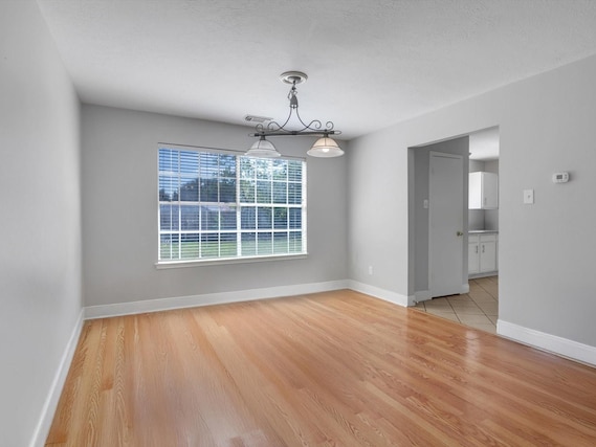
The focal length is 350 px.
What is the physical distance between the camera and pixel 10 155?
1.61 metres

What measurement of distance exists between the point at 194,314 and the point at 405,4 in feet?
12.7

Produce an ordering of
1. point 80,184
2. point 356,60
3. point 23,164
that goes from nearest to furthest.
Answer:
1. point 23,164
2. point 356,60
3. point 80,184

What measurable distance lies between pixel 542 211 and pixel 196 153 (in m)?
4.08

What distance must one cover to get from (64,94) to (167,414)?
2.71 metres

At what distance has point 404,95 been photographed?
12.2 feet

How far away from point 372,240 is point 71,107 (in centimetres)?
409

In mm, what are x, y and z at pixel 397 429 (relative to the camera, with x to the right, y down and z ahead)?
(573, 1185, 1970)

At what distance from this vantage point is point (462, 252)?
210 inches

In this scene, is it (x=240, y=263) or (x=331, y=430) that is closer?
(x=331, y=430)

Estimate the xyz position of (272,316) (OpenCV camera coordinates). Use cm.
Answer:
(-30, 114, 425)

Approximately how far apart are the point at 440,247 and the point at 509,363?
244 cm

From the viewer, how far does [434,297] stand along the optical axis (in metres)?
5.08

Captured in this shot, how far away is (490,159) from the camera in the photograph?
305 inches

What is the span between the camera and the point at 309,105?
4.05 meters

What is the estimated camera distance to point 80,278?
12.7 ft

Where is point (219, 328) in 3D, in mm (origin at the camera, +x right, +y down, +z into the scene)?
(-855, 1146, 3819)

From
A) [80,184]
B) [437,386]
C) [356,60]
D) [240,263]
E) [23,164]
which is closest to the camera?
[23,164]

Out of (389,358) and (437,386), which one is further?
(389,358)

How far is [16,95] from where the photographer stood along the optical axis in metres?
1.71

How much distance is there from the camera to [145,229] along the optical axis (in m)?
4.45

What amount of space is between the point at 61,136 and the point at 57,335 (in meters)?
1.54
